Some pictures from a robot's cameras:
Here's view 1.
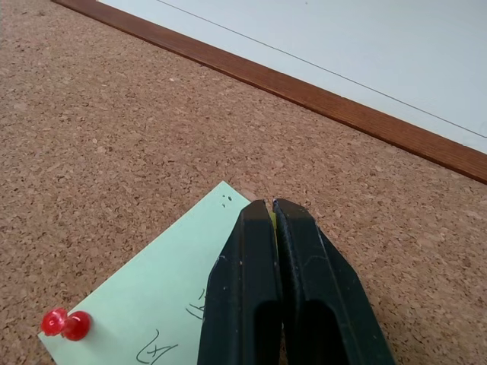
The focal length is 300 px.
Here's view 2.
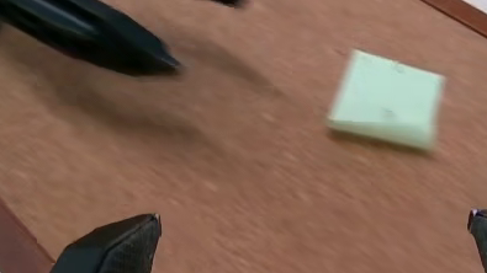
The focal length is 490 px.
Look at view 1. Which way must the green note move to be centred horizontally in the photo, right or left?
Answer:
right
